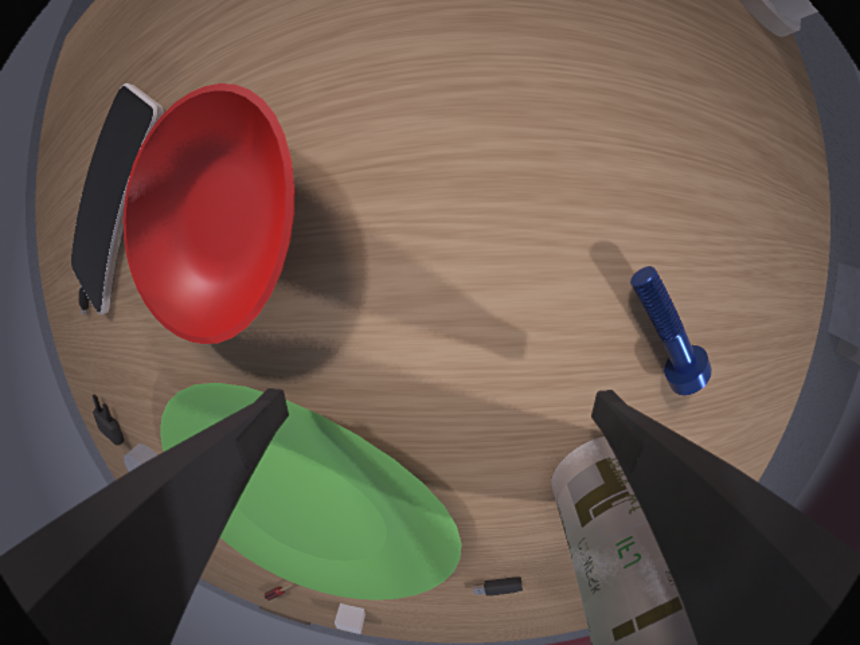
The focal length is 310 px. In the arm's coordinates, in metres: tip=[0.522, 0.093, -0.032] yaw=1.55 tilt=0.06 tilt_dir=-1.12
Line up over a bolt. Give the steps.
Bolt: at (672, 335)
Spot straight below the gripper: (443, 371)
Gap right in the image: about 0.092 m
Gap up in the image: about 0.022 m
Image right, in the arm's axes = (cos(yaw), sin(yaw)) = (cos(1.55), sin(1.55)) = (0.021, 1.000)
Image up, in the arm's axes = (-sin(yaw), cos(yaw)) = (-1.000, 0.021)
Move = gap right * image right + gap up * image up = 0.092 * (0.021, 1.000) + 0.022 * (-1.000, 0.021) = (-0.020, 0.092) m
New position = tip + move = (0.522, 0.093) + (-0.020, 0.092) = (0.502, 0.185) m
Length of the move = sqrt((-0.020)^2 + 0.092^2) = 0.094 m
Already lined up (within 0.02 m)? 0.094 >= 0.02, so no
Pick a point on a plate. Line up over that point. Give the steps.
Plate: at (327, 504)
Spot straight below the gripper: (443, 371)
Gap right in the image: about -0.067 m
Gap up in the image: about -0.091 m
Image right, in the arm's axes = (cos(yaw), sin(yaw)) = (cos(1.55), sin(1.55)) = (0.021, 1.000)
Image up, in the arm's axes = (-sin(yaw), cos(yaw)) = (-1.000, 0.021)
Move = gap right * image right + gap up * image up = -0.067 * (0.021, 1.000) + (-0.091) * (-1.000, 0.021) = (0.090, -0.069) m
New position = tip + move = (0.522, 0.093) + (0.090, -0.069) = (0.612, 0.024) m
Length of the move = sqrt(0.090^2 + (-0.069)^2) = 0.113 m
Already lined up (within 0.02 m)? 0.113 >= 0.02, so no
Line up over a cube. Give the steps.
Cube: at (350, 618)
Spot straight below the gripper: (443, 371)
Gap right in the image: about -0.089 m
Gap up in the image: about -0.288 m
Image right, in the arm's axes = (cos(yaw), sin(yaw)) = (cos(1.55), sin(1.55)) = (0.021, 1.000)
Image up, in the arm's axes = (-sin(yaw), cos(yaw)) = (-1.000, 0.021)
Move = gap right * image right + gap up * image up = -0.089 * (0.021, 1.000) + (-0.288) * (-1.000, 0.021) = (0.286, -0.095) m
New position = tip + move = (0.522, 0.093) + (0.286, -0.095) = (0.808, -0.002) m
Length of the move = sqrt(0.286^2 + (-0.095)^2) = 0.301 m
Already lined up (within 0.02 m)? 0.301 >= 0.02, so no
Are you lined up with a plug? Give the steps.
Plug: at (499, 586)
Spot straight below the gripper: (443, 371)
Gap right in the image: about 0.045 m
Gap up in the image: about -0.183 m
Image right, in the arm's axes = (cos(yaw), sin(yaw)) = (cos(1.55), sin(1.55)) = (0.021, 1.000)
Image up, in the arm's axes = (-sin(yaw), cos(yaw)) = (-1.000, 0.021)
Move = gap right * image right + gap up * image up = 0.045 * (0.021, 1.000) + (-0.183) * (-1.000, 0.021) = (0.184, 0.041) m
New position = tip + move = (0.522, 0.093) + (0.184, 0.041) = (0.706, 0.134) m
Length of the move = sqrt(0.184^2 + 0.041^2) = 0.189 m
Lined up (within 0.02 m)? 0.189 >= 0.02, so no
